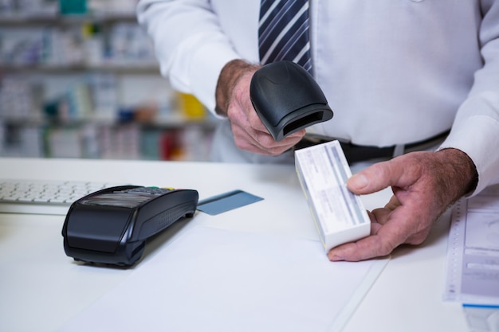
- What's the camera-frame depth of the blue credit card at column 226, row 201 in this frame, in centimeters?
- 106.0 centimeters.
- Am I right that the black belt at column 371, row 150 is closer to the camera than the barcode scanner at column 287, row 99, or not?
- No.
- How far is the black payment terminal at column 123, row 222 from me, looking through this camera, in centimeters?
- 86.9 centimeters.
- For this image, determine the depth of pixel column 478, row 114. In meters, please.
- 1.039 meters.
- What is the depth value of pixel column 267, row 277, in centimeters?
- 84.6 centimeters.
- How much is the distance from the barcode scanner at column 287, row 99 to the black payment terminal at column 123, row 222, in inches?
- 8.6 inches.
